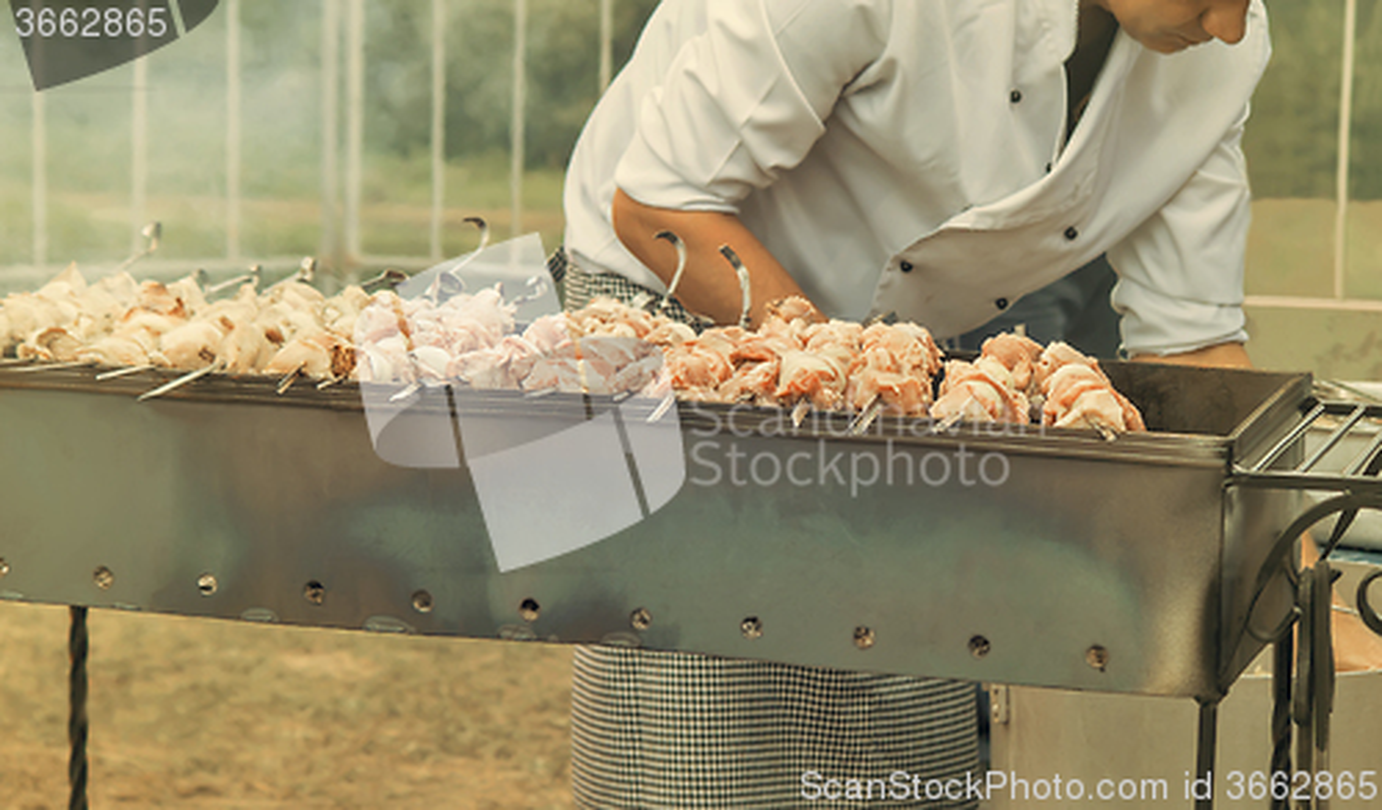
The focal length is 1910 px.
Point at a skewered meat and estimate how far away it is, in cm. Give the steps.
Location: (1087, 402)
Opposite edges: (1046, 385), (1145, 427)
Apparent size = √((1145 - 1046)² + (427 - 385)²) = 108 px
Real size ≈ 12.0 cm
Depth = focal length × real size / apparent size = 1910 × 12.0 / 108 = 212.2 cm
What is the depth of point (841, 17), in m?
2.710
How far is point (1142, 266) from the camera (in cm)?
310.0
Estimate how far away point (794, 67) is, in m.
2.746
